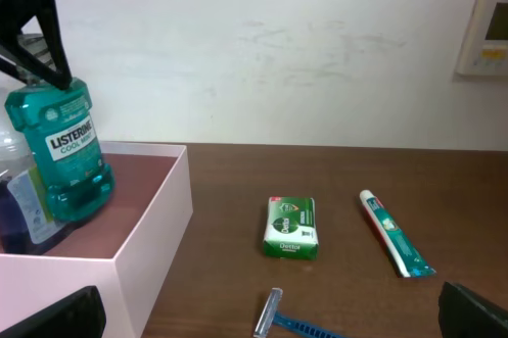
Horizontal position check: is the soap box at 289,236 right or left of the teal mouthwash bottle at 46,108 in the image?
right
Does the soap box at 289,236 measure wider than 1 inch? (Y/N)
Y
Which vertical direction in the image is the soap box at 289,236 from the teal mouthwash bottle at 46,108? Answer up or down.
down
